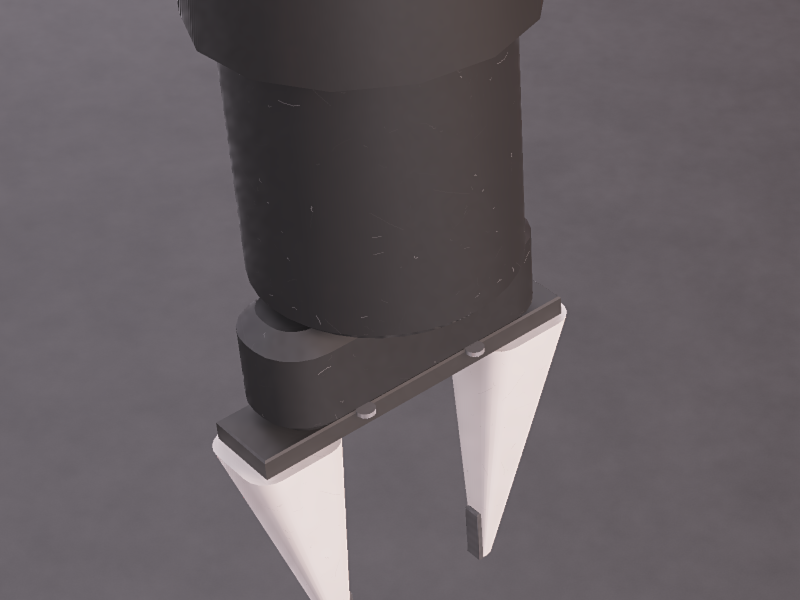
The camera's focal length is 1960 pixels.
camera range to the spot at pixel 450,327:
46.7 centimetres.
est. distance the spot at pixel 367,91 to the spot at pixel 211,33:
3.4 centimetres.
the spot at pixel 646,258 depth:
138.4 centimetres.
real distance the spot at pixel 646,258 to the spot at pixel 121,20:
59.9 centimetres.
